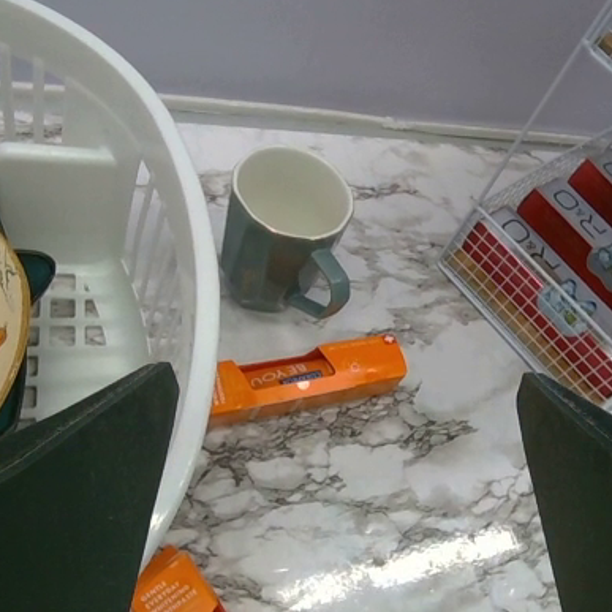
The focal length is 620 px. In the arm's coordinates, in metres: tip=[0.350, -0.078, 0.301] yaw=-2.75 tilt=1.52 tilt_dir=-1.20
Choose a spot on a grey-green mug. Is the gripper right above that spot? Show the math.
Grey-green mug: pixel (290, 203)
Spot straight below the gripper: (209, 600)
Offset right in the image ≈ 0.011 m
Offset up in the image ≈ 0.245 m
Image right, in the arm's axes = (cos(yaw), sin(yaw)) = (cos(-2.75), sin(-2.75)) = (-0.924, -0.382)
Image up, in the arm's axes = (-sin(yaw), cos(yaw)) = (0.382, -0.924)
Move = offset right * image right + offset up * image up = 0.011 * (-0.924, -0.382) + 0.245 * (0.382, -0.924) = (0.083, -0.231) m
New position = tip + move = (0.350, -0.078) + (0.083, -0.231) = (0.433, -0.309) m
Length of the move = sqrt(0.083^2 + (-0.231)^2) = 0.245 m
Lined up (within 0.02 m)? 0.245 >= 0.02, so no
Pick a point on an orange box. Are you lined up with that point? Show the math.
Orange box: pixel (177, 609)
Spot straight below the gripper: (209, 600)
Offset right in the image ≈ -0.016 m
Offset up in the image ≈ -0.005 m
Image right, in the arm's axes = (cos(yaw), sin(yaw)) = (cos(-2.75), sin(-2.75)) = (-0.924, -0.382)
Image up, in the arm's axes = (-sin(yaw), cos(yaw)) = (0.382, -0.924)
Move = offset right * image right + offset up * image up = -0.016 * (-0.924, -0.382) + (-0.005) * (0.382, -0.924) = (0.013, 0.011) m
New position = tip + move = (0.350, -0.078) + (0.013, 0.011) = (0.363, -0.067) m
Length of the move = sqrt(0.013^2 + 0.011^2) = 0.017 m
Lined up (within 0.02 m)? 0.017 < 0.02, so yes
